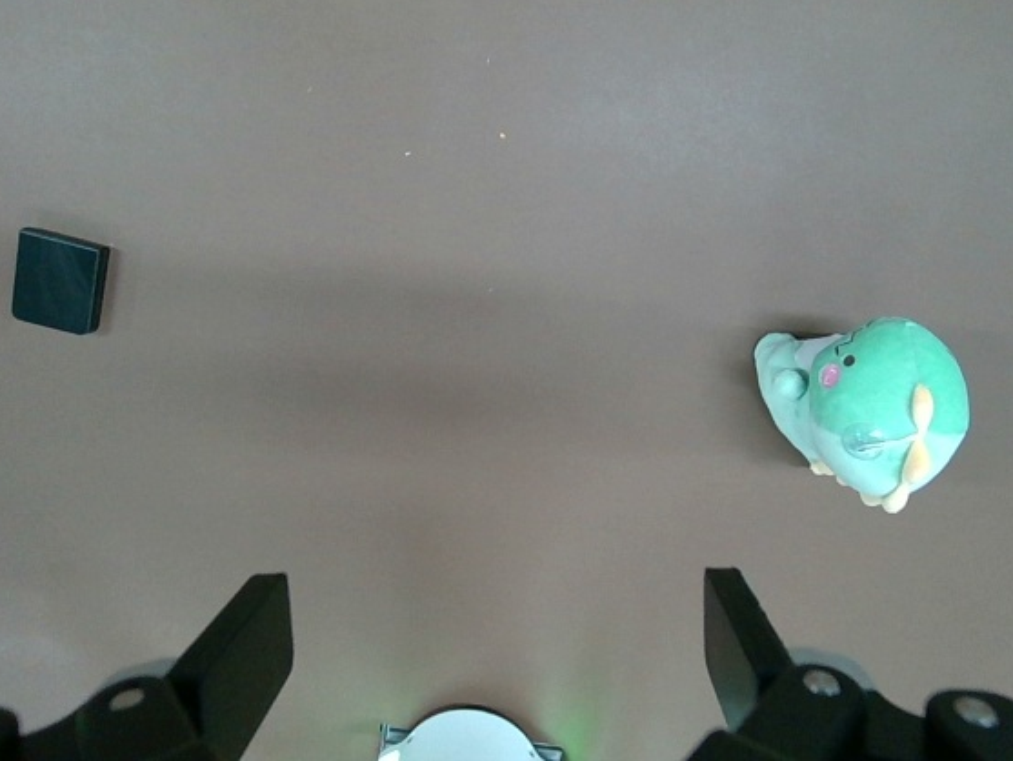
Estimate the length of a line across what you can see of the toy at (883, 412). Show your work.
Physical span ≈ 13.1 cm
Edge pixels: (814, 339), (939, 471)
Span in pixels = sqrt((939 - 814)^2 + (471 - 339)^2) = 182 px
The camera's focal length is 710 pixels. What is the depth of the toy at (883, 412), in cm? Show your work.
Depth = focal length * physical span / span in pixels = 710 * 13.1 / 182 = 51.1 cm
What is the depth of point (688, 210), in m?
0.61
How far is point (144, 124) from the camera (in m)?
0.61
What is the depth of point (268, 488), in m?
0.67
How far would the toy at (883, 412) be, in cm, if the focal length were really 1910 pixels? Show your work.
Depth = focal length * physical span / span in pixels = 1910 * 13.1 / 182 = 137.5 cm
